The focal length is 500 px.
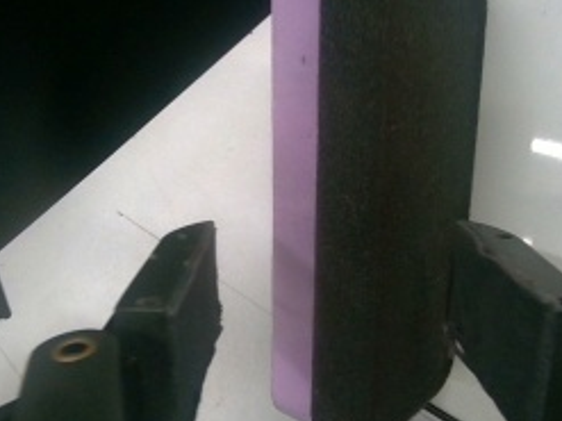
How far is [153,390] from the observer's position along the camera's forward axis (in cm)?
6.7

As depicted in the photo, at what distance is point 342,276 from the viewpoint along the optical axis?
0.08m

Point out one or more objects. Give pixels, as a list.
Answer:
- eraser (372,187)

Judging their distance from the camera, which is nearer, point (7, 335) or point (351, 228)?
point (351, 228)

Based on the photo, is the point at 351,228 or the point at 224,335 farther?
the point at 224,335

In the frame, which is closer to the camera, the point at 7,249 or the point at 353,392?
the point at 353,392

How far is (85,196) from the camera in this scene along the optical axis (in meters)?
0.31

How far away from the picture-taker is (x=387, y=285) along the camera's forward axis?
0.280 feet

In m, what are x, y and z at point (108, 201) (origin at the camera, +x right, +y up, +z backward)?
(-0.105, 0.005, -0.304)

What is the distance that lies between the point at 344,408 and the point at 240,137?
222 mm

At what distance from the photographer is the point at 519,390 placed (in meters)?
0.07

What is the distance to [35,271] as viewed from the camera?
11.08 inches

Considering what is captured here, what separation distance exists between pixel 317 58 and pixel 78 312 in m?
0.22

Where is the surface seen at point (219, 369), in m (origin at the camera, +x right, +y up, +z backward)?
(-0.026, -0.067, -0.206)

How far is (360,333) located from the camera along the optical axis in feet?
0.28

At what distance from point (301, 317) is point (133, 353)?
0.03m

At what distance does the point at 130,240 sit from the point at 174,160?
0.06 meters

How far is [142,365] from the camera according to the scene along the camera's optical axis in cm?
6.8
